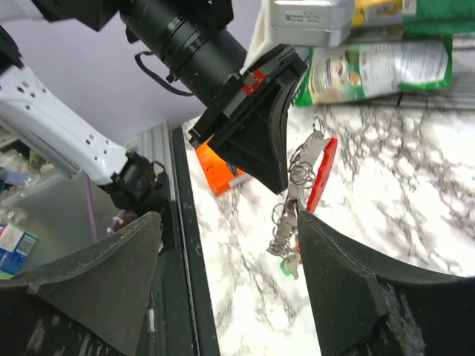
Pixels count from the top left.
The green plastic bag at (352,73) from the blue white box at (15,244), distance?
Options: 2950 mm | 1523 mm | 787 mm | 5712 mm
787 mm

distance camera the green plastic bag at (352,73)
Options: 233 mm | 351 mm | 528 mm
528 mm

